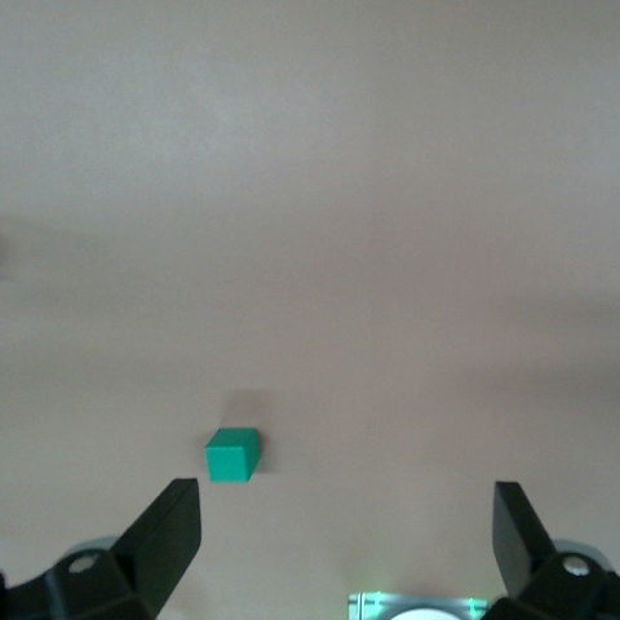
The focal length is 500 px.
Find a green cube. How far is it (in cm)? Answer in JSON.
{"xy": [231, 452], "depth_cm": 59.2}
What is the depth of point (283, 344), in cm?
61.2
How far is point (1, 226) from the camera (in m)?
0.588
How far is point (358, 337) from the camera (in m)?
0.606
